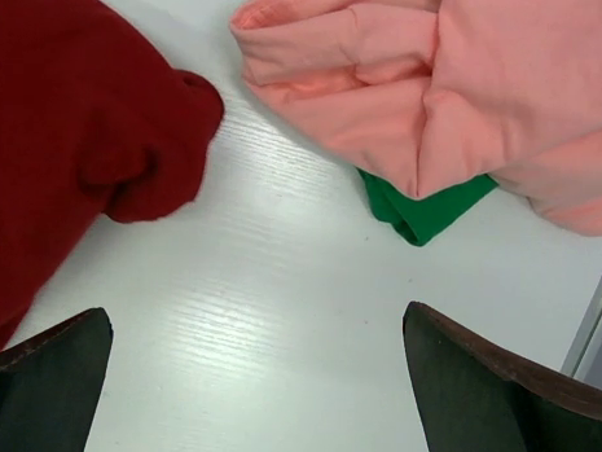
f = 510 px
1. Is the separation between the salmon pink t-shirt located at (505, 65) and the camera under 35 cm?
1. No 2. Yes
2.
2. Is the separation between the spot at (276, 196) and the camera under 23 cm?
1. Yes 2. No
2.
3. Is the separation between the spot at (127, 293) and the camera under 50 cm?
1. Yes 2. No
1.
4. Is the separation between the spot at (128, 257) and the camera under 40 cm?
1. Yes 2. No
1.
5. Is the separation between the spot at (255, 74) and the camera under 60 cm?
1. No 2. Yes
2.
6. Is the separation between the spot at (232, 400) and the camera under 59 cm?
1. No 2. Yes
2.
